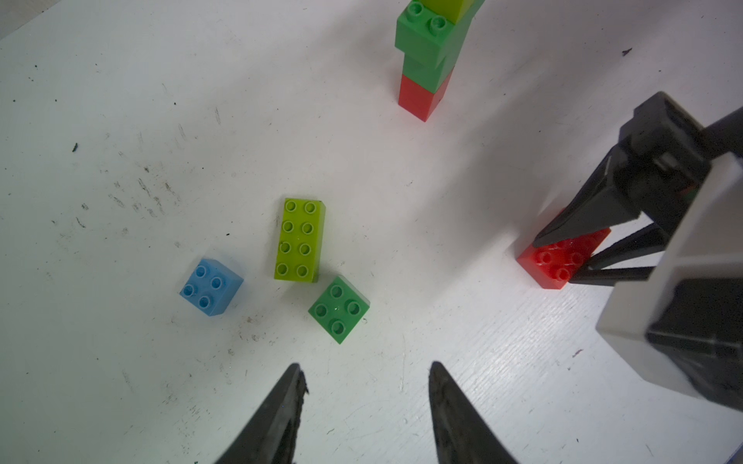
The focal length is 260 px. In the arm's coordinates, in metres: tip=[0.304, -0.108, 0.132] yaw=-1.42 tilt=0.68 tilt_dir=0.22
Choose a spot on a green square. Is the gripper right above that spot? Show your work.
Green square: at (339, 309)
Where the gripper would land: (376, 325)
Gap right in the image ~ -0.025 m
Gap up in the image ~ 0.016 m
Image right, in the arm's axes = (cos(yaw), sin(yaw)) = (cos(-1.42), sin(-1.42)) = (0.150, -0.989)
Image up, in the arm's axes = (-sin(yaw), cos(yaw)) = (0.989, 0.150)
Move = gap right * image right + gap up * image up = -0.025 * (0.150, -0.989) + 0.016 * (0.989, 0.150) = (0.012, 0.027) m
Target = tip + move = (0.304, -0.108) + (0.012, 0.027) = (0.316, -0.081) m
Length of the move = sqrt(0.012**2 + 0.027**2) = 0.030 m
Lined up (within 0.02 m)? 0.030 >= 0.02, so no
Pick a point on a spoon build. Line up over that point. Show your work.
Spoon build: at (422, 52)
Where the gripper would land: (376, 325)
Gap right in the image ~ 0.032 m
Gap up in the image ~ 0.166 m
Image right, in the arm's axes = (cos(yaw), sin(yaw)) = (cos(-1.42), sin(-1.42)) = (0.150, -0.989)
Image up, in the arm's axes = (-sin(yaw), cos(yaw)) = (0.989, 0.150)
Move = gap right * image right + gap up * image up = 0.032 * (0.150, -0.989) + 0.166 * (0.989, 0.150) = (0.169, -0.007) m
Target = tip + move = (0.304, -0.108) + (0.169, -0.007) = (0.473, -0.115) m
Length of the move = sqrt(0.169**2 + (-0.007)**2) = 0.169 m
Already lined up (within 0.02 m)? 0.169 >= 0.02, so no
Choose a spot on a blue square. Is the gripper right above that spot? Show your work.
Blue square: at (211, 287)
Where the gripper would land: (376, 325)
Gap right in the image ~ -0.129 m
Gap up in the image ~ 0.030 m
Image right, in the arm's axes = (cos(yaw), sin(yaw)) = (cos(-1.42), sin(-1.42)) = (0.150, -0.989)
Image up, in the arm's axes = (-sin(yaw), cos(yaw)) = (0.989, 0.150)
Move = gap right * image right + gap up * image up = -0.129 * (0.150, -0.989) + 0.030 * (0.989, 0.150) = (0.010, 0.132) m
Target = tip + move = (0.304, -0.108) + (0.010, 0.132) = (0.314, 0.024) m
Length of the move = sqrt(0.010**2 + 0.132**2) = 0.132 m
Lined up (within 0.02 m)? 0.132 >= 0.02, so no
